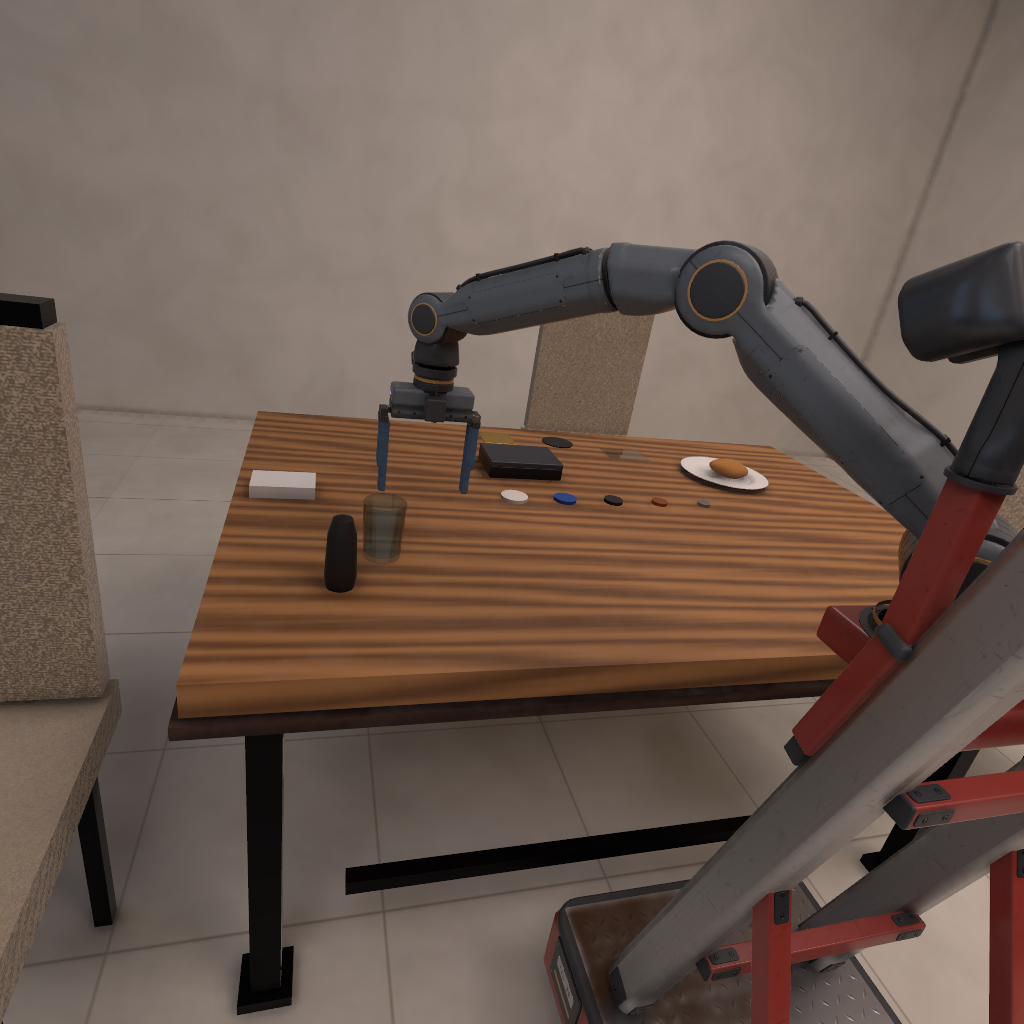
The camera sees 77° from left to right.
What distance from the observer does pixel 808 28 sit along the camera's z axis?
379.9cm

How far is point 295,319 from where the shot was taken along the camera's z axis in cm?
376.4

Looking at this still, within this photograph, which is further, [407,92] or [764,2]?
[764,2]

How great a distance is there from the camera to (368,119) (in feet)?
11.271

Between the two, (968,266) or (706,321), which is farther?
(706,321)

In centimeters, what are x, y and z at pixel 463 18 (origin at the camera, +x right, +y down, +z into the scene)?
(-25.2, -256.3, 335.2)

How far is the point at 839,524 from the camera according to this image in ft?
5.205

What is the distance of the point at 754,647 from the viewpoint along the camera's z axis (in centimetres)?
101.7

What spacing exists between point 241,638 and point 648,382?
13.273 ft

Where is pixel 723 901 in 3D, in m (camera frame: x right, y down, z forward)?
(0.261, 0.480, 0.796)

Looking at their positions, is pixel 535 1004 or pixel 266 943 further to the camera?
pixel 535 1004

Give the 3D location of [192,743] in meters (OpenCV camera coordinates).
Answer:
(-0.814, 0.590, 1.644)

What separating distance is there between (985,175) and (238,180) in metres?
4.467

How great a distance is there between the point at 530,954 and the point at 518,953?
0.024 m

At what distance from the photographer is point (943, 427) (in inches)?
167.90

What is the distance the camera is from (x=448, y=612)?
38.46 inches

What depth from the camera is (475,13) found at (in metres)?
3.356

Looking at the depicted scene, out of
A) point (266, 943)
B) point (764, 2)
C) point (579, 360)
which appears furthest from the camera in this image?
point (764, 2)

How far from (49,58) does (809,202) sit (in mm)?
4307

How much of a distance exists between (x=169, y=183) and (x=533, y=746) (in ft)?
10.983

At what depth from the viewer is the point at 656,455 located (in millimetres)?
1885

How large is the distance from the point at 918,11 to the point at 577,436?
13.509 feet

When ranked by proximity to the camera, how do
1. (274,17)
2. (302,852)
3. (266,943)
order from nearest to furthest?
(266,943), (302,852), (274,17)
